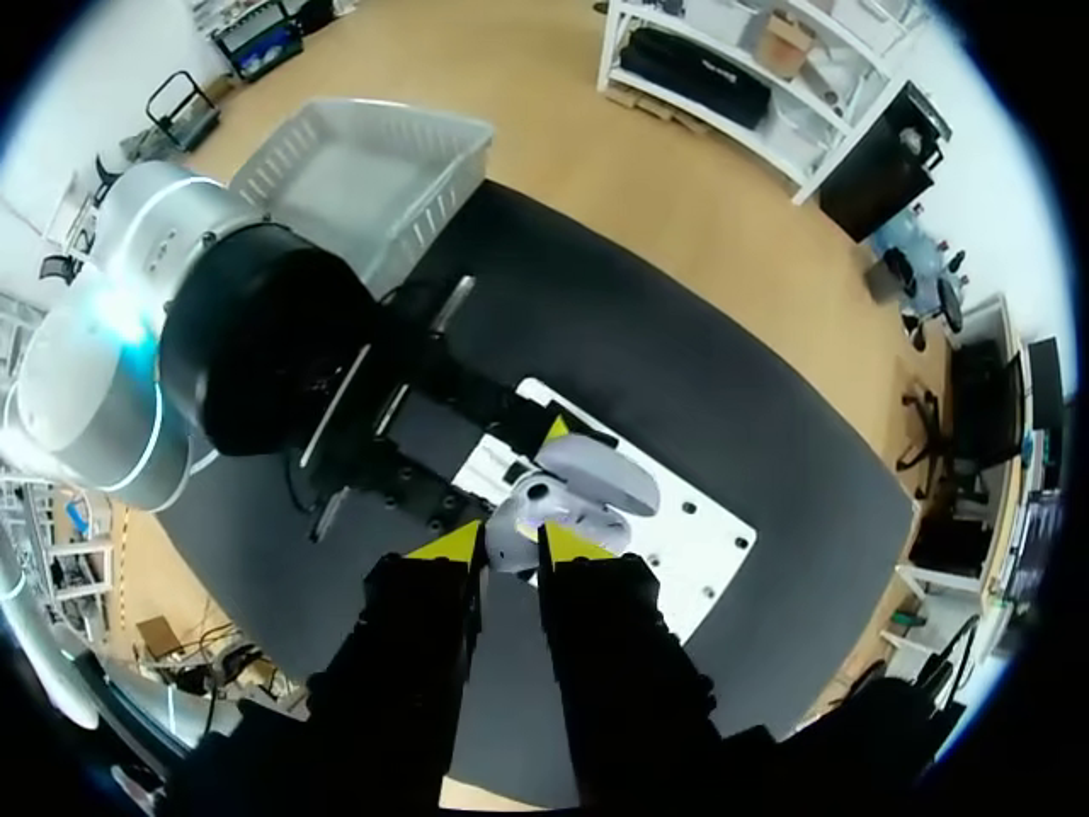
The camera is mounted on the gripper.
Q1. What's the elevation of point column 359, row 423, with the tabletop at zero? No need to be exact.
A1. 201 mm

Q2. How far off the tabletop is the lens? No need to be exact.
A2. 332 mm

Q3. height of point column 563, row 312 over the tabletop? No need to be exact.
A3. 0 mm

